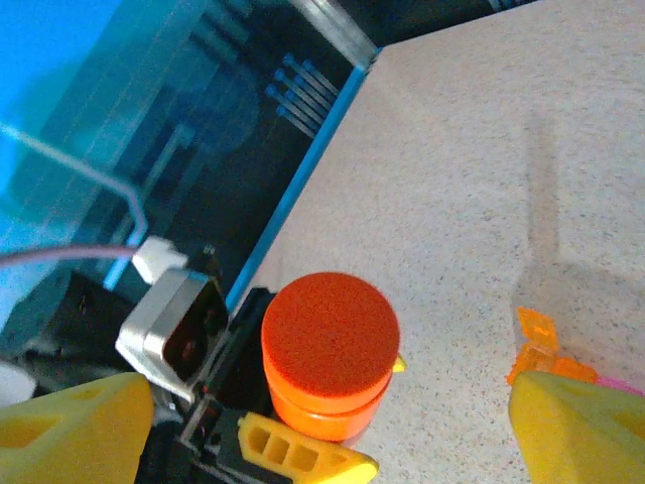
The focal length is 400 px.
the cap fingertip range:
4.8 cm.
